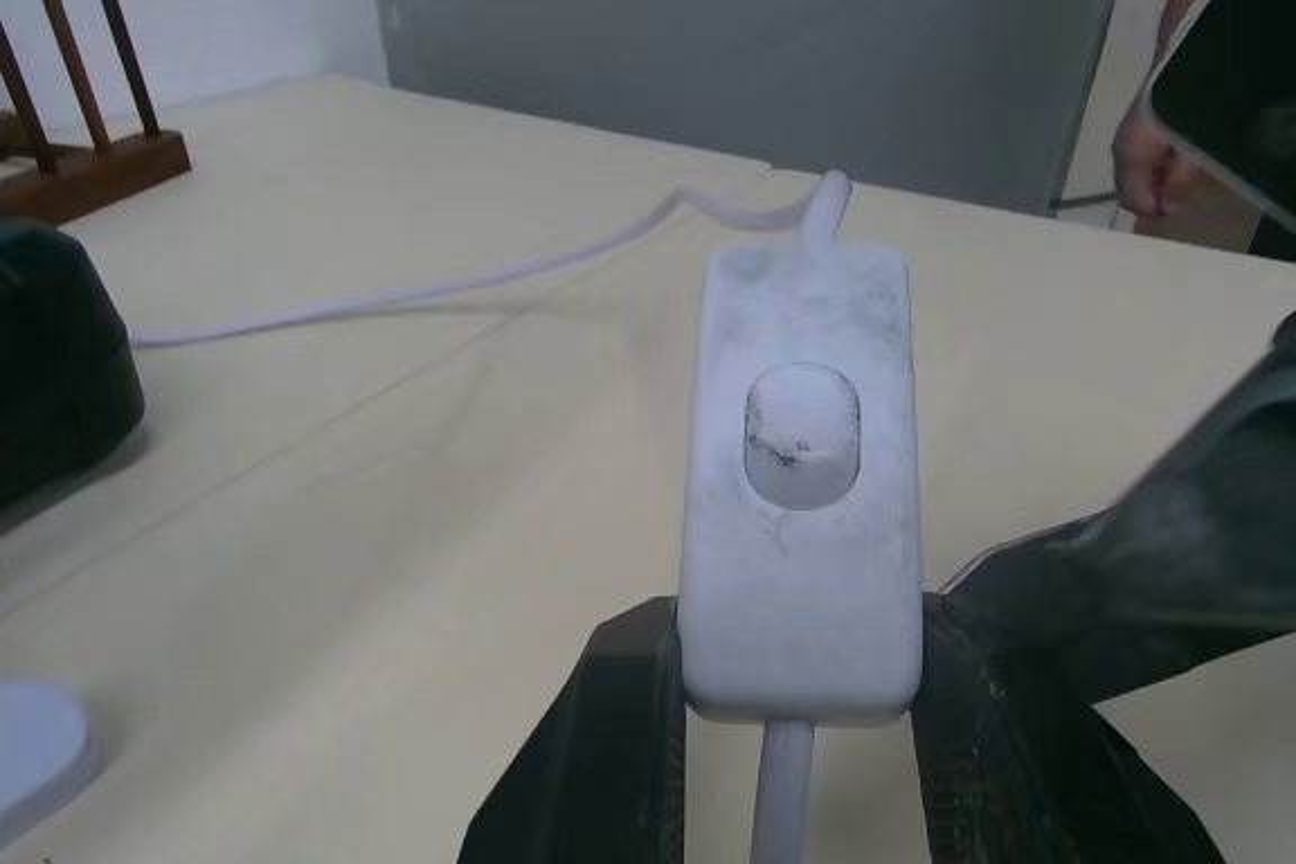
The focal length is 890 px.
the switch at (x=804, y=487) real width ... 1.1 centimeters
the switch at (x=804, y=487) camera depth ... 8.7 centimeters
